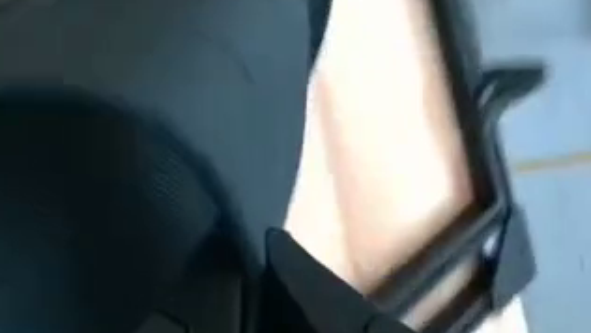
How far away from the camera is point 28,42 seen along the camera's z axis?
0.330 feet

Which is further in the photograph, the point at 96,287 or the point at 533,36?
the point at 533,36

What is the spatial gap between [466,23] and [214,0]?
15.15 inches

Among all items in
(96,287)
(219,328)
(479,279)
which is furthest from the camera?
(479,279)

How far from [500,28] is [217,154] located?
2.281m

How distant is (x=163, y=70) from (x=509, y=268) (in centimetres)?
49.3

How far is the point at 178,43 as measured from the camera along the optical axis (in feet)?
0.351

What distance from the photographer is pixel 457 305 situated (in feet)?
1.662

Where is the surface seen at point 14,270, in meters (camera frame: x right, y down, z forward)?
(-0.070, 0.026, 0.140)

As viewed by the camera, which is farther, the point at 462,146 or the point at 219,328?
the point at 462,146

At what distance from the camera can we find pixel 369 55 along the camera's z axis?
42.6cm

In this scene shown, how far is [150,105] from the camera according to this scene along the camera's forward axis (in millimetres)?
92

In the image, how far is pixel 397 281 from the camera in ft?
1.514

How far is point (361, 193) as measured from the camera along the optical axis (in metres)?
0.432

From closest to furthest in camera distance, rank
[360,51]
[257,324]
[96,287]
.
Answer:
[257,324] → [96,287] → [360,51]

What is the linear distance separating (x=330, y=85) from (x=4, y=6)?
0.303 meters

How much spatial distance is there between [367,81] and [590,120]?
2.542m

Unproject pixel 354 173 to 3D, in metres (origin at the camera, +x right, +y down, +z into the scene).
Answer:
(0.038, 0.004, 0.426)

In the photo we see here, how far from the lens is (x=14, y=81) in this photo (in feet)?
0.305

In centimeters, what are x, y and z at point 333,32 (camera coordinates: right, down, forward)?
(2.3, -8.6, 39.9)

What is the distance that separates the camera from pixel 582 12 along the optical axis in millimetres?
2604

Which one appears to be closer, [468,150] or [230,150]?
[230,150]
